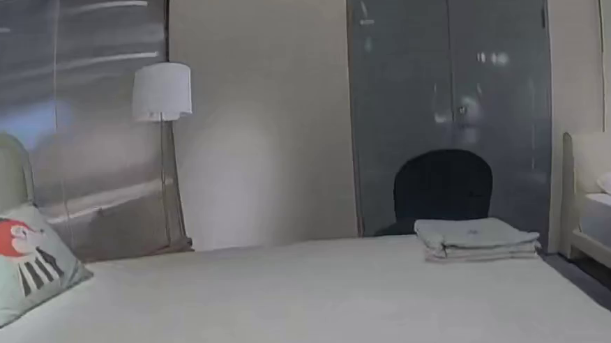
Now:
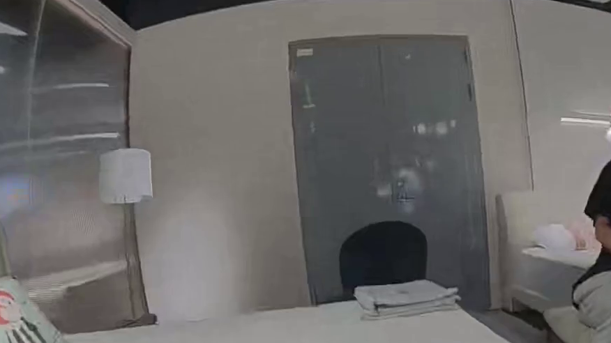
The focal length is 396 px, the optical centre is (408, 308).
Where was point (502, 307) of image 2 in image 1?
[559, 252]
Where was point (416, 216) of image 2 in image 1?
[479, 146]
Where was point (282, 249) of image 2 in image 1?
[330, 172]
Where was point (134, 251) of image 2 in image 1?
[171, 170]
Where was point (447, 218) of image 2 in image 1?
[510, 152]
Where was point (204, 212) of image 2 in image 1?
[248, 132]
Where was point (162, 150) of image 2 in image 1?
[204, 66]
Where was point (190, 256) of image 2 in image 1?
[231, 177]
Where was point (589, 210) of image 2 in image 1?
out of view
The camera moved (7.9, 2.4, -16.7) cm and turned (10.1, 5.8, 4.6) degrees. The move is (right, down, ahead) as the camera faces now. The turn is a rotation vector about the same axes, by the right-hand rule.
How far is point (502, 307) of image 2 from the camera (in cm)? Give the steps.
Match in image 1: (559, 252)
Lens distortion: too large to triangulate
Estimated depth ≈ 326.4 cm
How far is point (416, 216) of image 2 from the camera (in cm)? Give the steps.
Match in image 1: (479, 146)
Lens distortion: too large to triangulate
Estimated depth ≈ 305.7 cm
